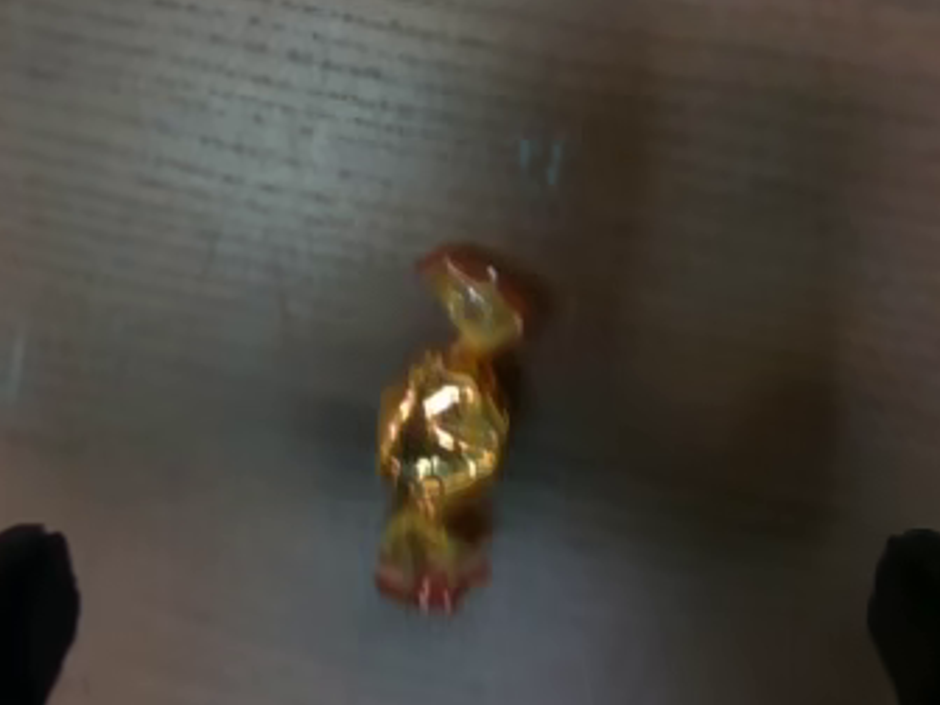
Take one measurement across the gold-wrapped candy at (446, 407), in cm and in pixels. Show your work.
True size ≈ 6.0 cm
Edge pixels: (411, 602), (476, 250)
Size in the image = sqrt((476 - 411)^2 + (602 - 250)^2) = 358 px
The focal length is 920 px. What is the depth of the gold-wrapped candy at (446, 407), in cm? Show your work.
Distance = focal length * true size / size in the image = 920 * 6.0 / 358 = 15.4 cm
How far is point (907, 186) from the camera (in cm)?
14.8
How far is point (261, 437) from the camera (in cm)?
15.7
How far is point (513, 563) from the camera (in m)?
0.157
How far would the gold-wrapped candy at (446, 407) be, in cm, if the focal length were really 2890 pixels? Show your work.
Distance = focal length * true size / size in the image = 2890 * 6.0 / 358 = 48.4 cm
